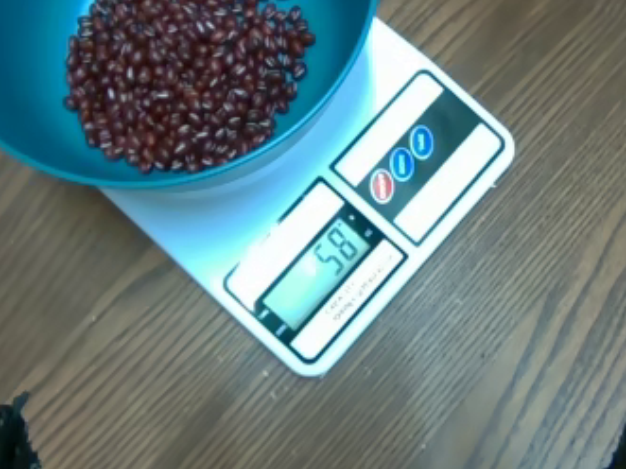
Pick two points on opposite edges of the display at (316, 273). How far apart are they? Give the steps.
Real span ~ 5.2 cm
Edge pixels: (279, 315), (354, 231)
Span in pixels = sqrt((354 - 279)**2 + (315 - 231)**2) = 113 px
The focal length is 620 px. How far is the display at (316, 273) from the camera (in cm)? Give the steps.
Distance = focal length * real span / span in pixels = 620 * 5.2 / 113 = 28.5 cm
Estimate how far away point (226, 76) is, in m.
0.268
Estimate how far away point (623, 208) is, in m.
0.304
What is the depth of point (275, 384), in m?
0.289
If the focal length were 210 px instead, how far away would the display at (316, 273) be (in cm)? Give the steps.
Distance = focal length * real span / span in pixels = 210 * 5.2 / 113 = 9.7 cm
